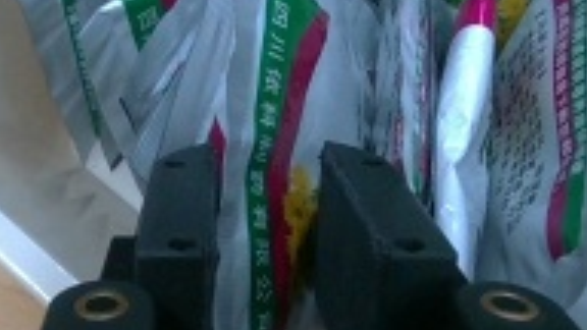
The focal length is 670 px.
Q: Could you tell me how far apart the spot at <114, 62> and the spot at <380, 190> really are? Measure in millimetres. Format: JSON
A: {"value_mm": 52}
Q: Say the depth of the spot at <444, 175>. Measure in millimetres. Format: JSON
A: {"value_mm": 88}
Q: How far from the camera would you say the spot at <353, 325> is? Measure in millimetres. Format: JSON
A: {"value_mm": 83}
